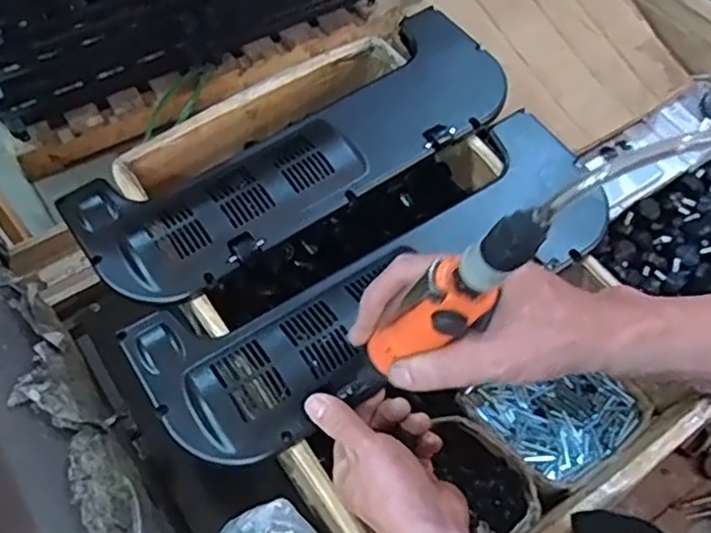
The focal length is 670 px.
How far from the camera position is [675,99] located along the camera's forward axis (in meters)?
0.855

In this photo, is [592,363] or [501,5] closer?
[592,363]

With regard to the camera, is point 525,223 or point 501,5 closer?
point 525,223

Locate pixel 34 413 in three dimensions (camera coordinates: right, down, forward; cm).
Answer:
(-26.7, 12.3, 54.1)

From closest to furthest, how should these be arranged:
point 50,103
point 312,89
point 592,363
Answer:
point 592,363 → point 312,89 → point 50,103

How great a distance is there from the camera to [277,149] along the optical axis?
26.23 inches

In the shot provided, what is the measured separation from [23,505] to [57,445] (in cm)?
5.2

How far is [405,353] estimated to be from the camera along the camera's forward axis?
0.436m

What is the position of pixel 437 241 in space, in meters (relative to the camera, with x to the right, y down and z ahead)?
(0.077, -0.023, 0.648)

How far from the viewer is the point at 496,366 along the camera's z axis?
408 millimetres

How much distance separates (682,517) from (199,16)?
1.396 metres

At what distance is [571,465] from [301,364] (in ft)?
1.017

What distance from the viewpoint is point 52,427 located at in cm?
54.0

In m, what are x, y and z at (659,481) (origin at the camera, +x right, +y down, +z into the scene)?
(0.343, 0.244, 0.797)

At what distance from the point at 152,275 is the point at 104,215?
8.6cm

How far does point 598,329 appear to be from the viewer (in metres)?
0.413

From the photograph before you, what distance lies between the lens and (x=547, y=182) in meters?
0.688

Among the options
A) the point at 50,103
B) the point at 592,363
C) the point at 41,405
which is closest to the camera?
the point at 592,363

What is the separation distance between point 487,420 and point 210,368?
0.314 m

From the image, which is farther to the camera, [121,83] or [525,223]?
[121,83]

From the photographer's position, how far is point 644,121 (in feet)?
2.868

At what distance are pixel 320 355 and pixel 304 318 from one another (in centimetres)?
3.8

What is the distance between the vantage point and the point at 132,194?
2.144 ft
